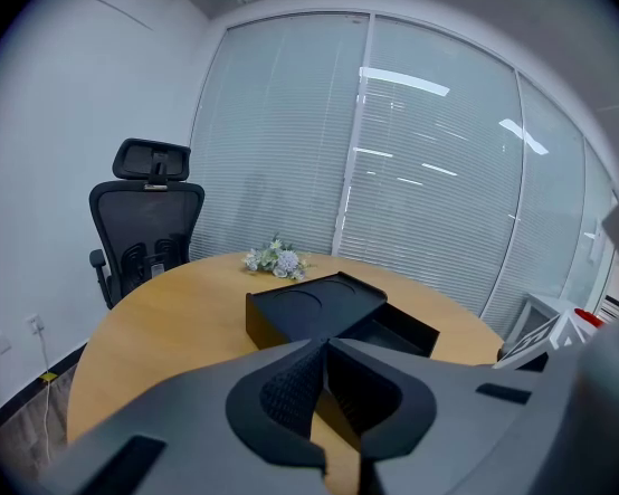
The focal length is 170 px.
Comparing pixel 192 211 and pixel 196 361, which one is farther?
pixel 192 211

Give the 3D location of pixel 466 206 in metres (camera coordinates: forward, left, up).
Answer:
(0.654, -0.795, 0.231)

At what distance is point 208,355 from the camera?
192mm

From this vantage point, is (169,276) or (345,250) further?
(345,250)

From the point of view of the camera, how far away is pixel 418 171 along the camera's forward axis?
690 millimetres

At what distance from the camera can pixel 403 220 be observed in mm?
751

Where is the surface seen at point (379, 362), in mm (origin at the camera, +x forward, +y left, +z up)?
(66, -33, -55)

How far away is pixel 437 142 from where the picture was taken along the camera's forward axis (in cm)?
63.4

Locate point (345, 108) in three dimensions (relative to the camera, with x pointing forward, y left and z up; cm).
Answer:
(70.8, -16.5, 69.6)

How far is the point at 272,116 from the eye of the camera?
0.790 metres

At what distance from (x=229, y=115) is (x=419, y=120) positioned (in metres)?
1.033

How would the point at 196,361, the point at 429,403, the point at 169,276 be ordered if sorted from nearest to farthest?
the point at 429,403
the point at 196,361
the point at 169,276

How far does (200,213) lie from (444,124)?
147.7 centimetres

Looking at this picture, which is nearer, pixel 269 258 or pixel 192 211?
pixel 269 258

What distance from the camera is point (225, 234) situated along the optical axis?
990 mm

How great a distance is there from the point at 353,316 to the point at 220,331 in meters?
0.216

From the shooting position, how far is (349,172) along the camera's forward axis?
76.6 centimetres

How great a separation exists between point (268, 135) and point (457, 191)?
1014 millimetres

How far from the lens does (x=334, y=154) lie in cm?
77.0

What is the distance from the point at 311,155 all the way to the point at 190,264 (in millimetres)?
706

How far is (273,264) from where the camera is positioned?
47.1cm

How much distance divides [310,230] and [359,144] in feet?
1.613

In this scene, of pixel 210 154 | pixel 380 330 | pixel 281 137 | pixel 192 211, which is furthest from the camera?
pixel 210 154
